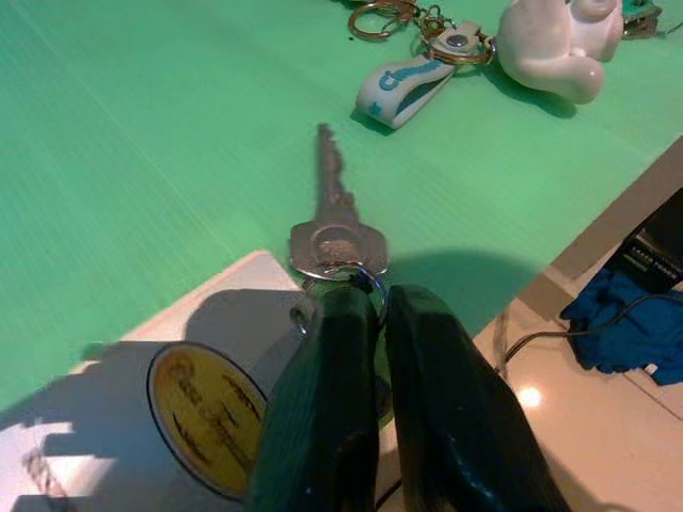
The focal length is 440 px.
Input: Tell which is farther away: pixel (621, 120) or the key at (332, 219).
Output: Pixel (621, 120)
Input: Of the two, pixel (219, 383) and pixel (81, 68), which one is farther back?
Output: Pixel (81, 68)
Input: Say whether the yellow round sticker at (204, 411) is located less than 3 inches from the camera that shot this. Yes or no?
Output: No
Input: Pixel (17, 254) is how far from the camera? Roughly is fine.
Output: Approx. 5 inches
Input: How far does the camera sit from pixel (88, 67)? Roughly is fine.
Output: Approx. 6 inches
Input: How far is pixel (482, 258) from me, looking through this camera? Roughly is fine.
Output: Approx. 5 inches
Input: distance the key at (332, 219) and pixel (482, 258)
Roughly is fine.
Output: Approx. 2 inches
